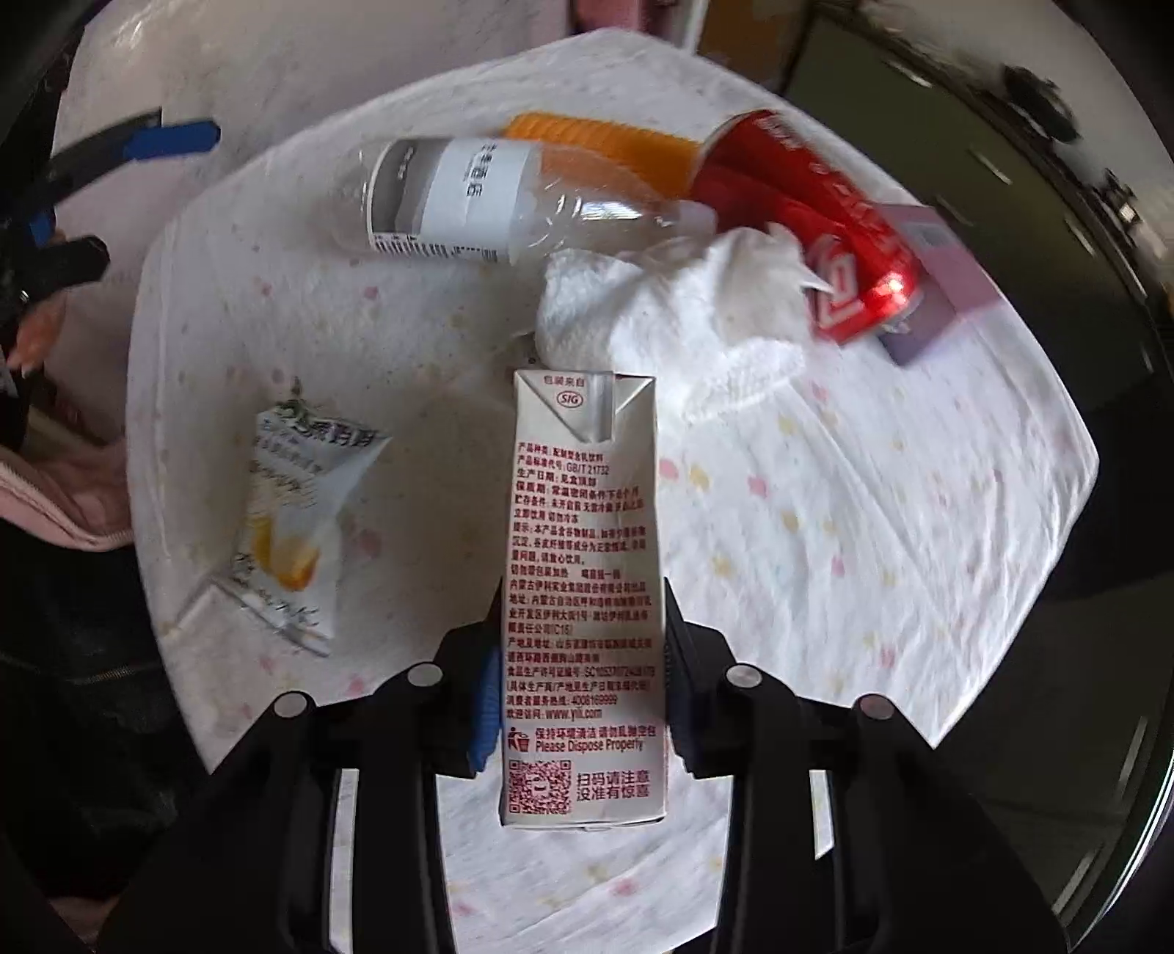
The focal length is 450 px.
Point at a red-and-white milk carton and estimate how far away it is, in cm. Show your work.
Position in the image: (582, 558)
Endpoints: (504, 599), (662, 599)
Span in pixels = 662 − 504 = 158 px
Physical span ≈ 3.2 cm
Distance = focal length × physical span ÷ span in pixels = 450 × 3.2 ÷ 158 = 9.1 cm
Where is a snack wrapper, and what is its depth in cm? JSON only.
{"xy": [293, 505], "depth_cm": 12.0}
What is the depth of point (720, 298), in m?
0.13
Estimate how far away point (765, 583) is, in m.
0.16
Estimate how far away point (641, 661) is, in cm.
8.5
